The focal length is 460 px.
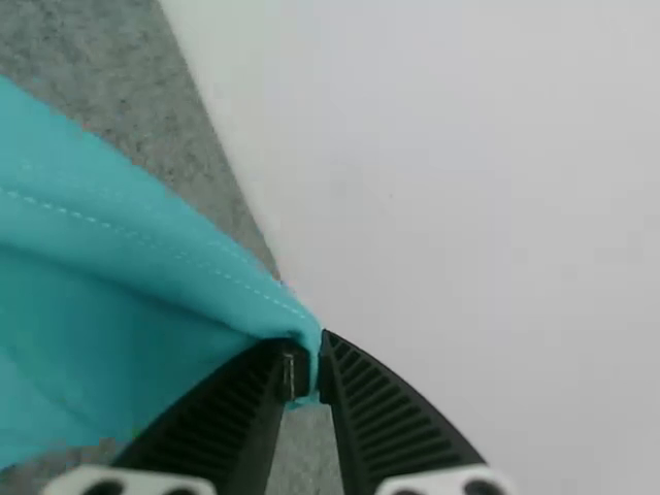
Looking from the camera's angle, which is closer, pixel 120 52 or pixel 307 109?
pixel 120 52

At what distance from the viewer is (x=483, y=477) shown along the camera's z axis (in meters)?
0.075

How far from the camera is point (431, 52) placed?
315mm

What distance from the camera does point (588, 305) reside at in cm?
36.7

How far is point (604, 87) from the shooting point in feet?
0.938

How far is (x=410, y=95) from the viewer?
338 millimetres

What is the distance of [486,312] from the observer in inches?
16.14

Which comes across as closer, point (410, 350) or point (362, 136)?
point (362, 136)

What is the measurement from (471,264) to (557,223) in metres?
0.076

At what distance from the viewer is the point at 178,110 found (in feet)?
1.195

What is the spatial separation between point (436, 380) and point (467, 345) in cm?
5.8

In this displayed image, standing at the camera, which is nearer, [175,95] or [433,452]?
[433,452]

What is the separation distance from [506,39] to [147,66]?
250mm

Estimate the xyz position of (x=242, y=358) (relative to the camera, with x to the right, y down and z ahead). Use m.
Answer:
(-0.023, 0.027, 0.112)

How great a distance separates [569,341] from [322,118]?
27.6 cm

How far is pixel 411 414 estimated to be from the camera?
93mm

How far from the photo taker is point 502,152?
332 mm

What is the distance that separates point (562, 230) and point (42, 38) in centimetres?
36.7

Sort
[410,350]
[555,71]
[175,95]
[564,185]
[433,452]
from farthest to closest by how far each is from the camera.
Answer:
[410,350] → [175,95] → [564,185] → [555,71] → [433,452]

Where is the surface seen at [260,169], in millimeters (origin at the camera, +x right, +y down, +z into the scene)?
(-69, -68, 403)

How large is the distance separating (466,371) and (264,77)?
32.4 centimetres

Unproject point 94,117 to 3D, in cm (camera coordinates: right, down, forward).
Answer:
(-16.1, -8.6, 30.6)

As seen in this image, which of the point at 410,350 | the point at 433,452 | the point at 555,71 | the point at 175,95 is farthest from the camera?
the point at 410,350
